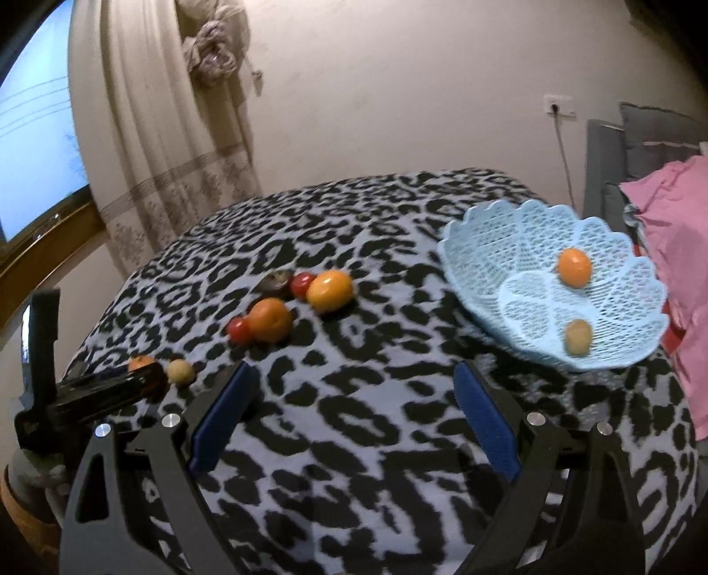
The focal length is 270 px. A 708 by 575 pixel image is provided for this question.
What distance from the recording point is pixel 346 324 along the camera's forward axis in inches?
9.41

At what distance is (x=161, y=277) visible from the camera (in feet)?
1.276

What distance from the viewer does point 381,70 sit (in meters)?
0.868

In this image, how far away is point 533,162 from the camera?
3.080 ft

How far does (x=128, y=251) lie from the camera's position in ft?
2.082

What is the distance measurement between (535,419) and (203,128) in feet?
4.065

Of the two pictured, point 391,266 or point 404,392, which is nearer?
point 404,392

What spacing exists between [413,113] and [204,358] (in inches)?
46.20

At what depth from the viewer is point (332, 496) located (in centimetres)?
12.4

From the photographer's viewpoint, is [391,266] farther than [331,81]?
No

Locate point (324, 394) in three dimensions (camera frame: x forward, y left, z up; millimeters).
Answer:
(187, 19, -76)

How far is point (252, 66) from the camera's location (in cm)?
91.7

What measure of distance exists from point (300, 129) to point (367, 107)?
0.333 meters

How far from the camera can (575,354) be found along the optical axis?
0.146m

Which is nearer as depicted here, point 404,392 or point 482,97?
point 404,392

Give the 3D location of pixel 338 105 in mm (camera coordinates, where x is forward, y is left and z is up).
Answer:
(1005, 53, 821)

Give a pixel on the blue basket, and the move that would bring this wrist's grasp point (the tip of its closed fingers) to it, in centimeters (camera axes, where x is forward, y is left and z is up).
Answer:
(496, 235), offset (12.1, -15.0, 9.4)

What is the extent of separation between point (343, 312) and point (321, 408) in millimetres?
97
